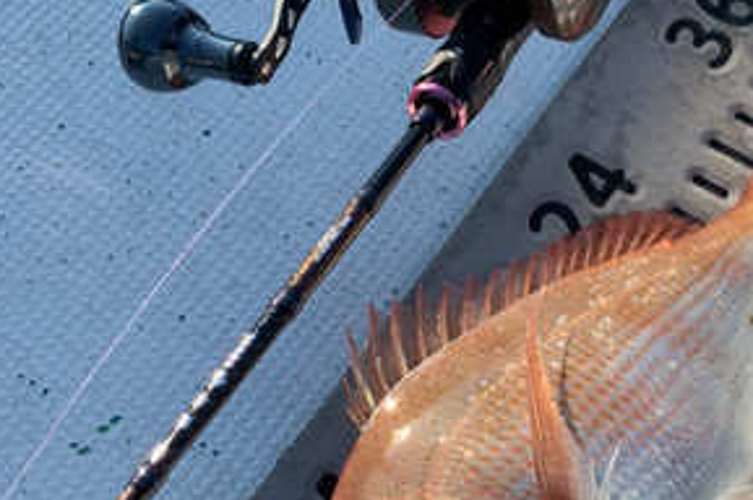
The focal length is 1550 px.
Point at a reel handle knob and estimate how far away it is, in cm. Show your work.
Position in the image: (178, 48)
Endpoints: (118, 32), (251, 71)
Span in pixels = √((251 - 118)² + (71 - 32)²) = 139 px
Physical span ≈ 4.2 cm
Depth = focal length · physical span / span in pixels = 1550 · 4.2 / 139 = 46.8 cm
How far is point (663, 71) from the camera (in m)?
0.657
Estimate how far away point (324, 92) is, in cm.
63.1
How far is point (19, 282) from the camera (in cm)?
60.0
